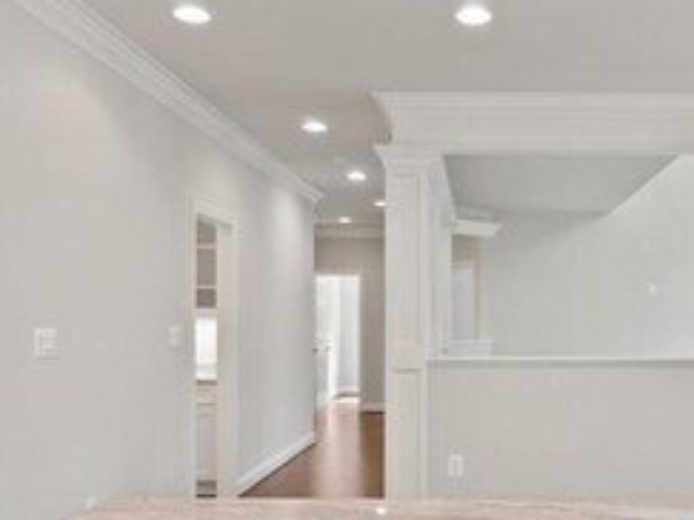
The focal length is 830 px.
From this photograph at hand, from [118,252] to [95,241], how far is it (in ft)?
0.74

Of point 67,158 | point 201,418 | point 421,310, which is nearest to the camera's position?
point 67,158

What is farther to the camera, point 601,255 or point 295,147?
point 601,255

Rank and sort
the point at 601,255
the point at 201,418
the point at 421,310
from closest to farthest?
the point at 421,310 → the point at 201,418 → the point at 601,255

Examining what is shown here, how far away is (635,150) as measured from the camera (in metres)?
4.60

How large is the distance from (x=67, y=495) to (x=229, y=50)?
2.07m

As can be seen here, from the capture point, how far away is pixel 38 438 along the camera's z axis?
3350 mm

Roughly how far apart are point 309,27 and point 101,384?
1.81 meters

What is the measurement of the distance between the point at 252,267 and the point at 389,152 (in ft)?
6.10

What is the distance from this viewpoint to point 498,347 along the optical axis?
792cm

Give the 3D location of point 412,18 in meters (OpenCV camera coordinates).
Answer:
(0.30, -0.98, 3.47)

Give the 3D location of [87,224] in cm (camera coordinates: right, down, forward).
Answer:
(-106, -13, 379)

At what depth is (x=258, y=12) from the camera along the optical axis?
139 inches

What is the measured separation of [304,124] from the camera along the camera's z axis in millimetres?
5416

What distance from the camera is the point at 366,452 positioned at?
25.7 feet

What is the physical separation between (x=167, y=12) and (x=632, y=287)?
5221mm

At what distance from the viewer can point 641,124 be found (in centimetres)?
454

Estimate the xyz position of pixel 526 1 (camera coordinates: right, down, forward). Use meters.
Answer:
(0.72, -1.00, 3.22)

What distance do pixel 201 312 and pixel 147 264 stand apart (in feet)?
10.6

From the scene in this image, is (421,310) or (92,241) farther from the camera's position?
(421,310)

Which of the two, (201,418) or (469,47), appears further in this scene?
(201,418)

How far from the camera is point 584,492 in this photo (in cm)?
451

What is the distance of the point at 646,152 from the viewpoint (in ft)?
15.2
